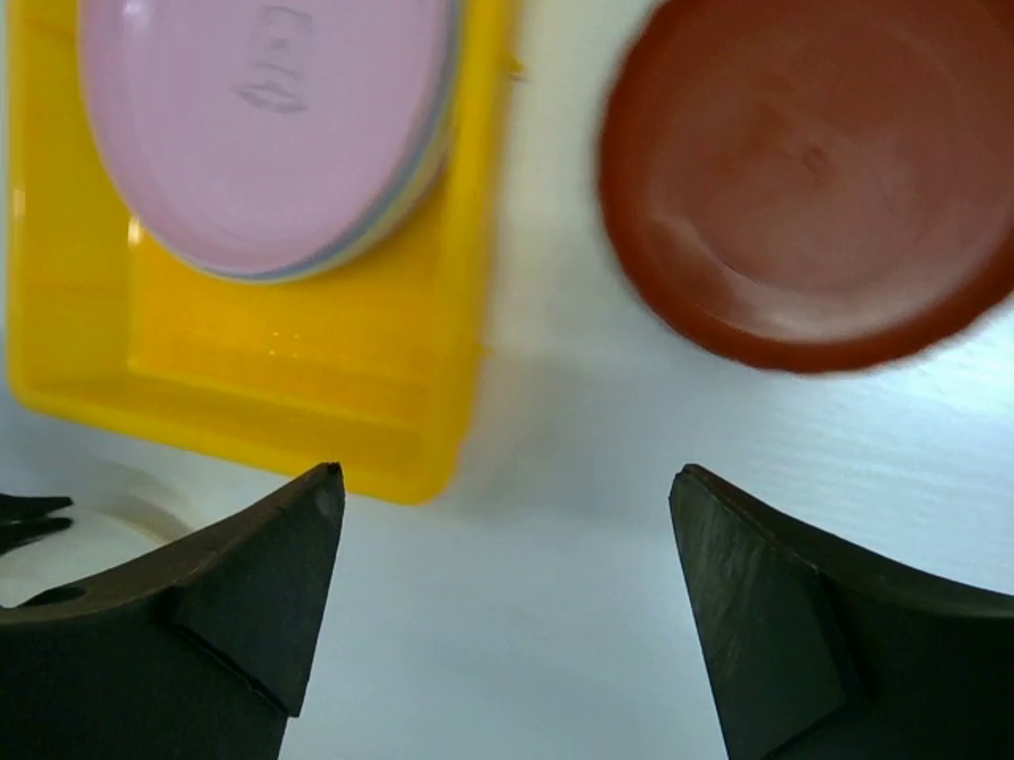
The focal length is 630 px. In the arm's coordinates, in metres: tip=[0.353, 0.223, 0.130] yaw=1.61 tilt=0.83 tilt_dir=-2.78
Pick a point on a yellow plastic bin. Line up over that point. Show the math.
Yellow plastic bin: pixel (346, 364)
Going straight down, the gripper lands at: (610, 411)
Offset right in the image: about -0.134 m
Offset up in the image: about 0.019 m
Image right, in the arm's axes = (cos(yaw), sin(yaw)) = (cos(1.61), sin(1.61)) = (-0.039, 0.999)
Image up, in the arm's axes = (-sin(yaw), cos(yaw)) = (-0.999, -0.039)
Move = offset right * image right + offset up * image up = -0.134 * (-0.039, 0.999) + 0.019 * (-0.999, -0.039) = (-0.014, -0.135) m
New position = tip + move = (0.353, 0.223) + (-0.014, -0.135) = (0.339, 0.088) m
Length of the move = sqrt((-0.014)^2 + (-0.135)^2) = 0.136 m
Already lined up (within 0.02 m)? 0.136 >= 0.02, so no
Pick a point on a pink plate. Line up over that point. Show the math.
Pink plate: pixel (262, 130)
Going straight down, the gripper lands at: (610, 411)
Offset right in the image: about -0.140 m
Offset up in the image: about 0.123 m
Image right, in the arm's axes = (cos(yaw), sin(yaw)) = (cos(1.61), sin(1.61)) = (-0.039, 0.999)
Image up, in the arm's axes = (-sin(yaw), cos(yaw)) = (-0.999, -0.039)
Move = offset right * image right + offset up * image up = -0.140 * (-0.039, 0.999) + 0.123 * (-0.999, -0.039) = (-0.117, -0.145) m
New position = tip + move = (0.353, 0.223) + (-0.117, -0.145) = (0.236, 0.078) m
Length of the move = sqrt((-0.117)^2 + (-0.145)^2) = 0.186 m
Already lined up (within 0.02 m)? 0.186 >= 0.02, so no
